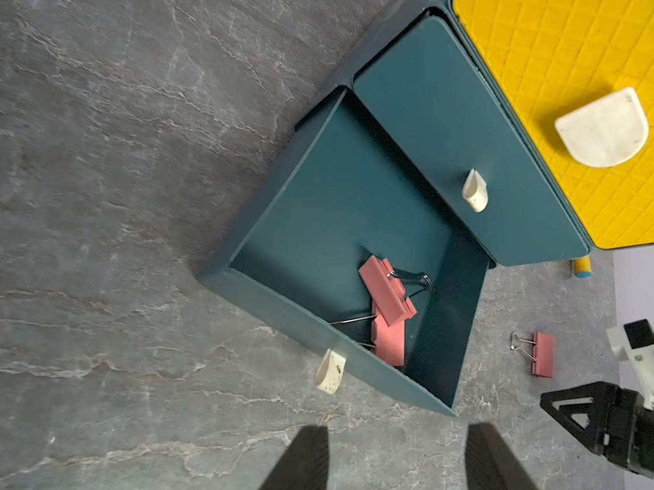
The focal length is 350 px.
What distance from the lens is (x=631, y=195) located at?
172mm

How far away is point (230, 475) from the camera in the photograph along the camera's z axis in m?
0.223

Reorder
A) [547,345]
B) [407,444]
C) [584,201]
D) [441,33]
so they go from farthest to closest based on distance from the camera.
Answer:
1. [547,345]
2. [407,444]
3. [584,201]
4. [441,33]

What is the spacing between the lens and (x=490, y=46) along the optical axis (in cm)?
15.6

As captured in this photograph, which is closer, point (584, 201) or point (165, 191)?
point (584, 201)

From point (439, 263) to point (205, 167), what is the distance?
8.46 inches

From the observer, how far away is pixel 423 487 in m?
0.295

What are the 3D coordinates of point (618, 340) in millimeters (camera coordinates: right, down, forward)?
(319, 99, 339)

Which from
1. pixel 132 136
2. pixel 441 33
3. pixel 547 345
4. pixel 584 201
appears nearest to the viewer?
pixel 441 33

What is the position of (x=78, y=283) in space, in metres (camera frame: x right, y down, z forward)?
(-0.120, 0.018, 0.202)

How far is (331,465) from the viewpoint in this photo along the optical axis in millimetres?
256

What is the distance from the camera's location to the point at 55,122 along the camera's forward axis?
0.208 meters

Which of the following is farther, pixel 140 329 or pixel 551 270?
pixel 551 270

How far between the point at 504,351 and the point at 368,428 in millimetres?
207

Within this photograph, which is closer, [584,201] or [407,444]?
[584,201]

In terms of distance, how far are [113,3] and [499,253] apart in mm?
292

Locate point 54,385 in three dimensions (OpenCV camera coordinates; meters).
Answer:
(-0.123, 0.061, 0.192)

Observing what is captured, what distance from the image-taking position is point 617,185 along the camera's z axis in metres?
0.172

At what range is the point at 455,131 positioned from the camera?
19.8 centimetres

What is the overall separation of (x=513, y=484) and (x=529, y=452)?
1.404ft

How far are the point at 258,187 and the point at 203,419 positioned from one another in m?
0.137

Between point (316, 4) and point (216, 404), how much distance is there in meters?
0.304

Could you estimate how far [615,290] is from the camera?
651 millimetres
